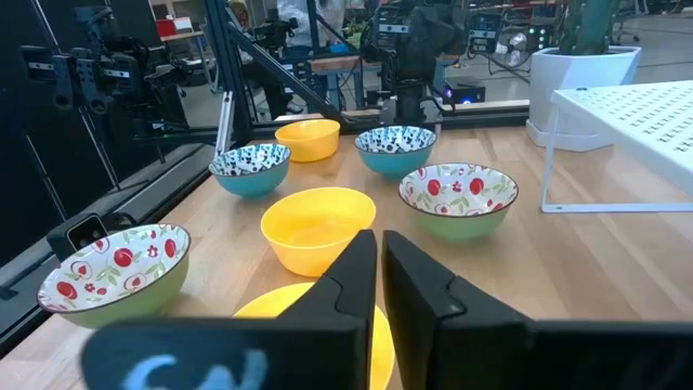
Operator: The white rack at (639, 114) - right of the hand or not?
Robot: Yes
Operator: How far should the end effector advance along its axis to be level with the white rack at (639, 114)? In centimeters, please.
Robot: Approx. 19.4 cm.
